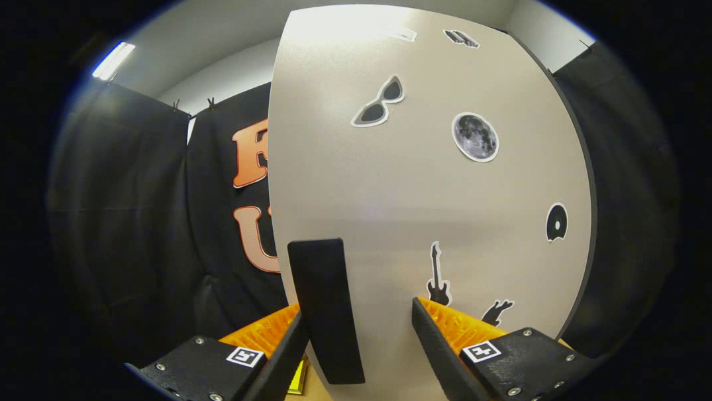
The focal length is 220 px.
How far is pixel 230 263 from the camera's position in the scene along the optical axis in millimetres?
757

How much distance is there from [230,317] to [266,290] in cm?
25.2

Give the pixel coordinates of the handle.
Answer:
(326, 309)

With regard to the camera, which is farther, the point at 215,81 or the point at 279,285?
the point at 215,81

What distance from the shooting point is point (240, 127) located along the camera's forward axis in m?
0.82

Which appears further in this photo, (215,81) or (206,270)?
(215,81)

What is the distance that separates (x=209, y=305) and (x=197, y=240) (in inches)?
12.65

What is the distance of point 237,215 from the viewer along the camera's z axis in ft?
2.54

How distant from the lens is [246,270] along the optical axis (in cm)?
75.0

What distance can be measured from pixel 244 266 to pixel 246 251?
74 mm

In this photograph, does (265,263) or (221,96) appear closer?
(265,263)

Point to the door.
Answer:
[428,197]

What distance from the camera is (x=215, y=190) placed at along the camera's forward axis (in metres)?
0.80

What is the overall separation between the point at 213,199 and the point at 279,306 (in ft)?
1.89

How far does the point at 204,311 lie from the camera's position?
24.28 inches

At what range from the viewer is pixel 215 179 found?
80.2cm

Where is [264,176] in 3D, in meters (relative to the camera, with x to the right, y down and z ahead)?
(-0.346, -0.107, 0.769)

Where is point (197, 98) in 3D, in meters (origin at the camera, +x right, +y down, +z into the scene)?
(-1.032, -0.780, 0.962)

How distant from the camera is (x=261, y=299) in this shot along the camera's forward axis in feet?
2.40
